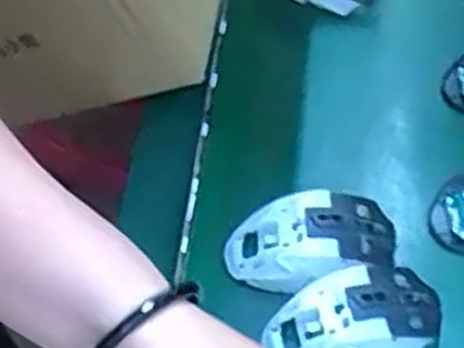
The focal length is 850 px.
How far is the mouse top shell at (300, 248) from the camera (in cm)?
58.7
